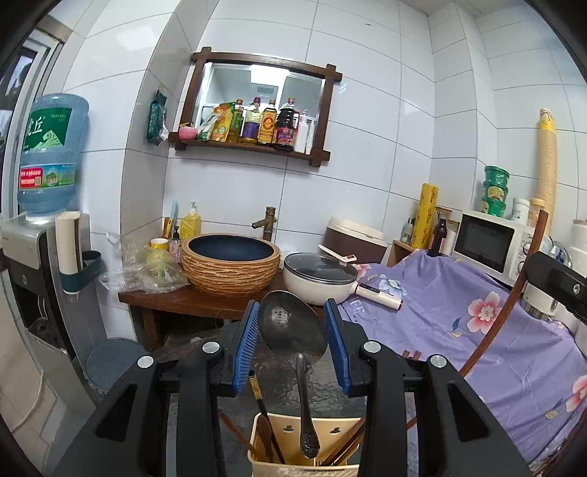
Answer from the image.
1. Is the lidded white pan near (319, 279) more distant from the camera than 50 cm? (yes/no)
Yes.
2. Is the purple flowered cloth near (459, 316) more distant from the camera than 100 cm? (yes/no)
No.
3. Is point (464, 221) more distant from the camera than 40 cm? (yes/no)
Yes.
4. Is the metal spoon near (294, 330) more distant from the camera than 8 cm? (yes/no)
Yes.
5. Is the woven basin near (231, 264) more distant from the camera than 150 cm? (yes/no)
No.
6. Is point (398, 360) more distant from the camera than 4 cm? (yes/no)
Yes.
